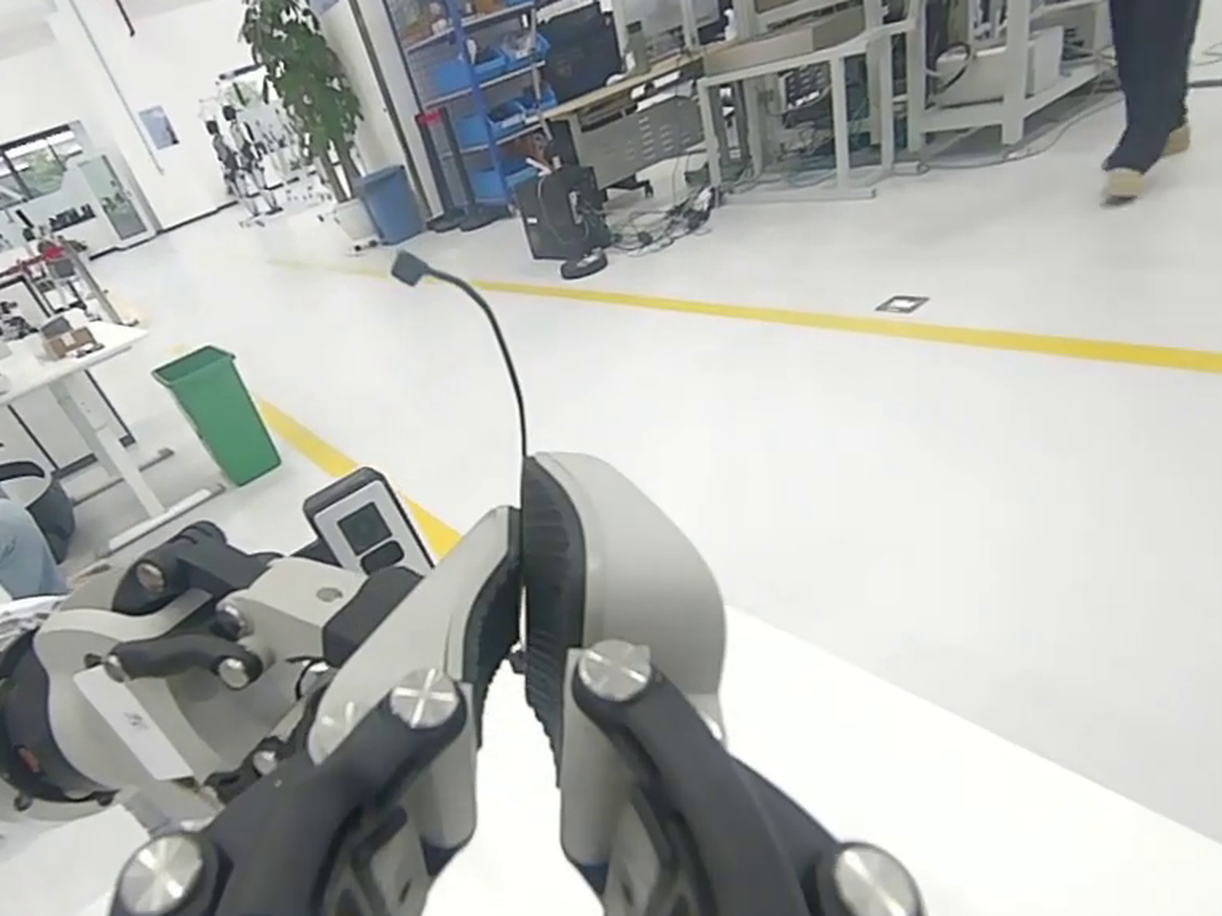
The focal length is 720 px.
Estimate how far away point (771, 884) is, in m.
0.066
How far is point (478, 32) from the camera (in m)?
4.531
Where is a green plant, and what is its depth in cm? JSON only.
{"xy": [282, 31], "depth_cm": 476.6}
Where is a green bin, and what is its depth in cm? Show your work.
Pixel: (204, 381)
Edges: (186, 355), (268, 471)
Size in the image = sqrt((268 - 186)**2 + (471 - 355)**2) = 142 px
Actual size ~ 49.2 cm
Distance from the camera = focal length * actual size / size in the image = 720 * 49.2 / 142 = 249.5 cm
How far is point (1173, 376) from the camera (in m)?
1.615
